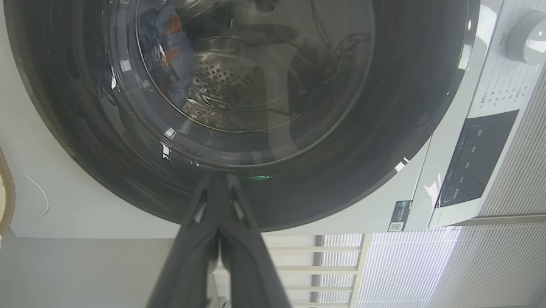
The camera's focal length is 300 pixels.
**Question:** Pick the farther one: the spot at pixel <377, 73> or the spot at pixel <79, 231>.
**Answer:** I think the spot at pixel <79, 231>.

**Question:** the depth at the spot at pixel <317, 88>?
**Answer:** I'd estimate 38 cm.

**Question:** Can you tell me whether the spot at pixel <293, 69> or the spot at pixel <55, 283> is closer to the camera?
**Answer:** the spot at pixel <293, 69>

**Question:** I need the actual distance from the spot at pixel <418, 127> to the spot at pixel <79, 231>, not the on-screen one.
**Answer:** 54 cm or so.

**Question:** how far away is the spot at pixel <439, 104> from the camera in this shot
**Answer:** The depth is 34 cm.

**Question:** Range to the spot at pixel <418, 127>?
**Answer:** Roughly 36 cm.

**Question:** Now find how far the spot at pixel <293, 69> is from the spot at pixel <377, 73>.
**Answer:** They're about 10 cm apart.

